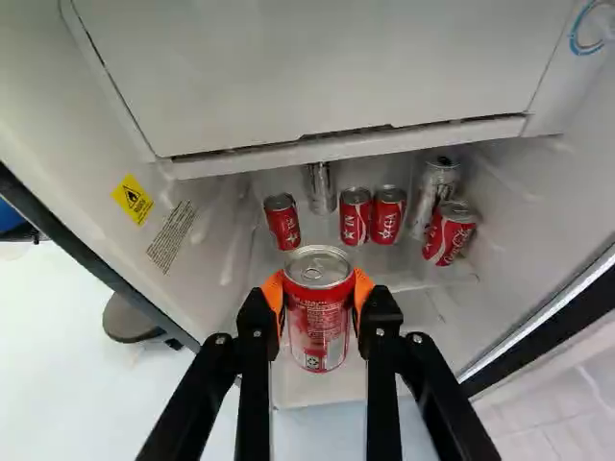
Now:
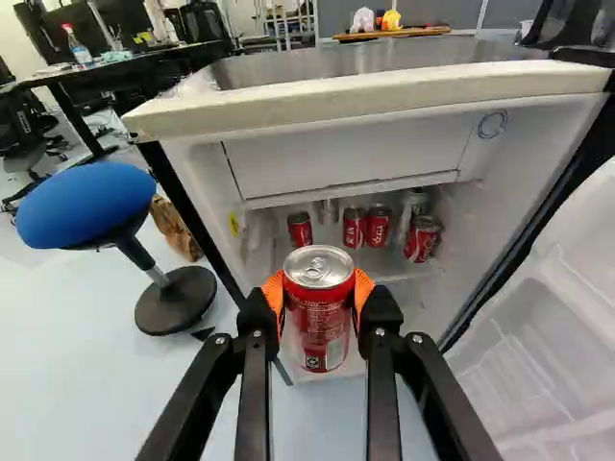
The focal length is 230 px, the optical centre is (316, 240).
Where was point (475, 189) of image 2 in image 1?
[547, 152]
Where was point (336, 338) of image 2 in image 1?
moved
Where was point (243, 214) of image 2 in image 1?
[169, 187]
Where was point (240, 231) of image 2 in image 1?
[157, 213]
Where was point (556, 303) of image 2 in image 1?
out of view
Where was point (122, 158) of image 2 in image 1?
hidden
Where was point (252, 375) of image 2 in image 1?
on the gripper
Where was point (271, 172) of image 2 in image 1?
[197, 103]
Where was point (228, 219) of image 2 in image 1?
[113, 187]
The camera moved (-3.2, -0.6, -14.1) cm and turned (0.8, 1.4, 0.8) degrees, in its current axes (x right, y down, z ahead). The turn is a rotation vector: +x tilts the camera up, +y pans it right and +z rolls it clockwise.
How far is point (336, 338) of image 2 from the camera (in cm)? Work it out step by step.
In image 1: it moved, so can't triangulate
Estimated depth ≈ 18.7 cm
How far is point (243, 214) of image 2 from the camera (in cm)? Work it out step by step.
In image 1: (169, 187)
Lens distortion: small
Without the rotation = (169, 187) rotated by (-0.8, -1.4, -0.8) degrees = (161, 192)
Shift in x = 161 - 243 = -82 px
Pixels from centre = 161 - 316 = -155 px
Depth = (focal length * move right - pixels from centre * move ahead) / shift = (230 * (-3.2) - (-155) * (-14.1)) / (-82) = (-736 - 2185.5) / (-82) = -2921.5 / (-82) = 35.6 cm
